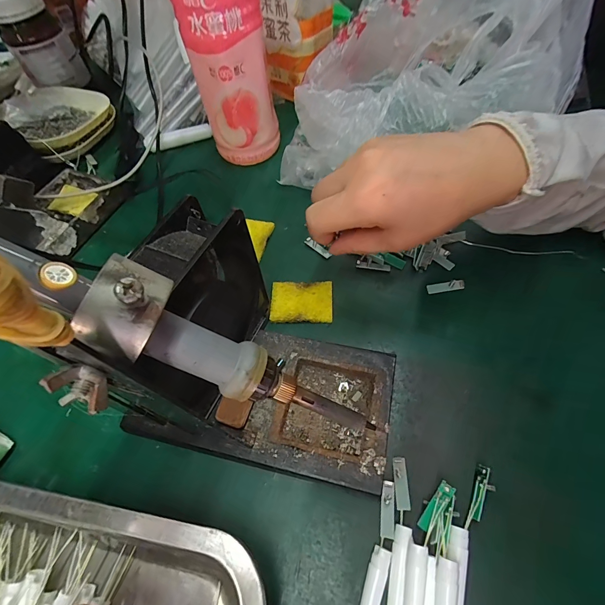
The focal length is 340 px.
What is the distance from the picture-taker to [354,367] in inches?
10.33

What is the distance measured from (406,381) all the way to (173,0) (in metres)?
0.38

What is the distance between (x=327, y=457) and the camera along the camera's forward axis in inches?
9.32

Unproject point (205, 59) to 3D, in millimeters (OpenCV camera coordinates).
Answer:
(-94, -235, 325)

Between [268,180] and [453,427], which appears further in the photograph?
[268,180]

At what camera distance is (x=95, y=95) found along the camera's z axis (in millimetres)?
485

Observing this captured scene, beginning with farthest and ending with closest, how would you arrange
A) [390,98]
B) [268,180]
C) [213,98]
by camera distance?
[268,180] > [213,98] > [390,98]

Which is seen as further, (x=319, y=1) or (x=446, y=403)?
(x=319, y=1)

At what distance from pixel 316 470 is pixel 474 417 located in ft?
0.40

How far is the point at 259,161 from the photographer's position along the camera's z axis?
1.376 feet

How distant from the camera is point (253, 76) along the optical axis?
34.2cm

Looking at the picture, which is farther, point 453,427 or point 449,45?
point 449,45

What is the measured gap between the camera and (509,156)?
205 millimetres

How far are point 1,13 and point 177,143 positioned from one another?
274mm

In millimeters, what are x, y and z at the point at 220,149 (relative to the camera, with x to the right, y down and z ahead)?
(-101, -189, 414)

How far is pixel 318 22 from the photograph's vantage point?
1.323ft

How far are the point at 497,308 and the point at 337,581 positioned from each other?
0.24 metres

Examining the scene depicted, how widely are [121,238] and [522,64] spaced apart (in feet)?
1.38

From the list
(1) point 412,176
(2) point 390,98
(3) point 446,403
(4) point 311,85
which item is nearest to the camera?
(1) point 412,176

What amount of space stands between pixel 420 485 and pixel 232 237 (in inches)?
8.35

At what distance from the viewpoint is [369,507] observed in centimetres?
22.2

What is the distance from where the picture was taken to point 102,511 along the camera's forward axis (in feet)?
0.64

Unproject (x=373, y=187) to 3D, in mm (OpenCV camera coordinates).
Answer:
(43, -69, 202)
